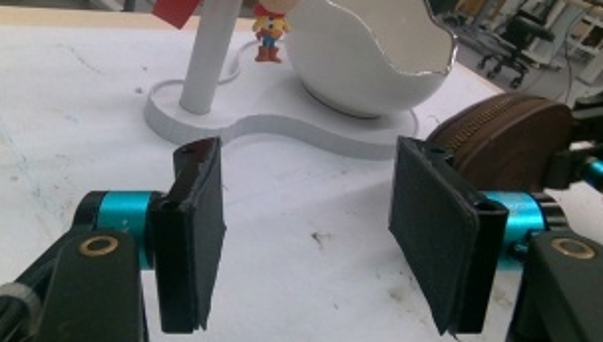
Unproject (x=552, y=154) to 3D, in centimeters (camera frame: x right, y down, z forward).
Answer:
(15.0, -1.0, 27.0)

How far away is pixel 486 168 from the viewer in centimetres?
24.7

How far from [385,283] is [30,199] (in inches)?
7.05

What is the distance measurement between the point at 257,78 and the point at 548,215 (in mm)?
284

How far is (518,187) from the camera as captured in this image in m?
0.268

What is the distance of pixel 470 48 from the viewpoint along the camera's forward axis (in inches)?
150.49

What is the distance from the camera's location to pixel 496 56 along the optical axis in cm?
356.9

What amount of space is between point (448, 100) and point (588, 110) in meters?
0.219

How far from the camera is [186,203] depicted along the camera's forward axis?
0.076m

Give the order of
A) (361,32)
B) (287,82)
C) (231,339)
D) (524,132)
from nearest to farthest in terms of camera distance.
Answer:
1. (231,339)
2. (524,132)
3. (361,32)
4. (287,82)

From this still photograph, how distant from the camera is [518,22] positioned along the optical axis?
3.440 m

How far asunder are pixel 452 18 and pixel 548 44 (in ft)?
2.852

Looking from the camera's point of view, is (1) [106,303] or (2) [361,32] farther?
(2) [361,32]

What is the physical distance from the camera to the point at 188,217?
74 millimetres

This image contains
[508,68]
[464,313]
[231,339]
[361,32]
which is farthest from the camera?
[508,68]

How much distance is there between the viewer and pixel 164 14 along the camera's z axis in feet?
0.701

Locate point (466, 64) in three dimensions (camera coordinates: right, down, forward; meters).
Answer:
(1.265, -0.822, 3.418)

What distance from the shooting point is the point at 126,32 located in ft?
1.138

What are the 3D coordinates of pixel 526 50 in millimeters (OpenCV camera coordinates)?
(1816, -979, 3622)

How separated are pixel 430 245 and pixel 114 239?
0.059 metres

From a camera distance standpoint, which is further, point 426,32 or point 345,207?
point 426,32

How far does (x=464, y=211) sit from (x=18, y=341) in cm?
7.2

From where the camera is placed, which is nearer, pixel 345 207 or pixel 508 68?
pixel 345 207
